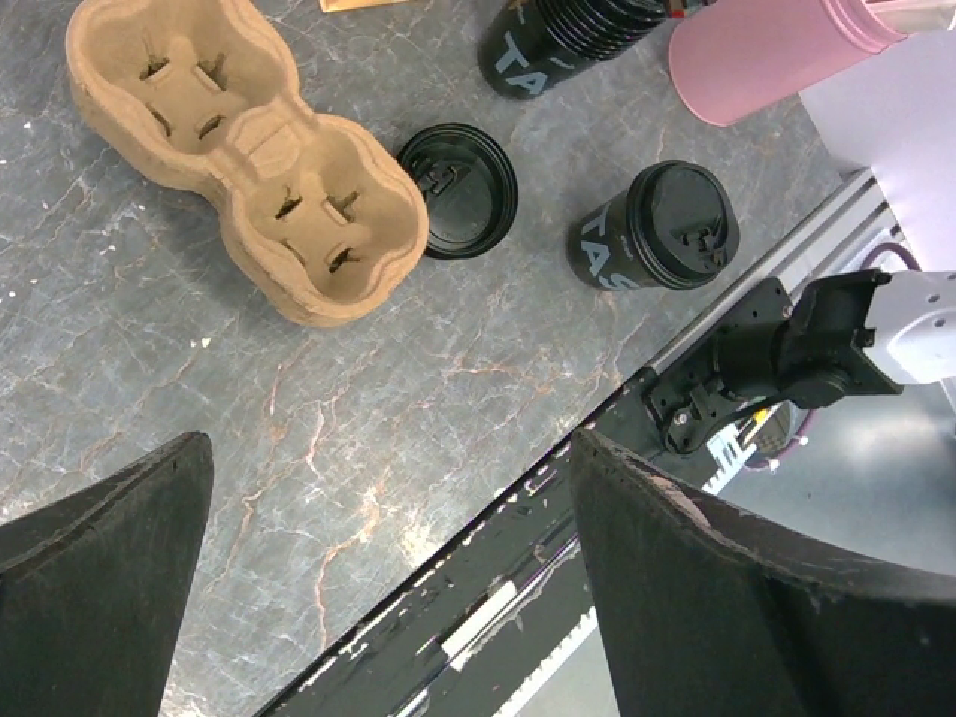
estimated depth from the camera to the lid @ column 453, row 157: 17.8 in
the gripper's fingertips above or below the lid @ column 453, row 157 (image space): below
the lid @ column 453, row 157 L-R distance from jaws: 1.8 in right
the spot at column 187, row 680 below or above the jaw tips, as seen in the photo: below
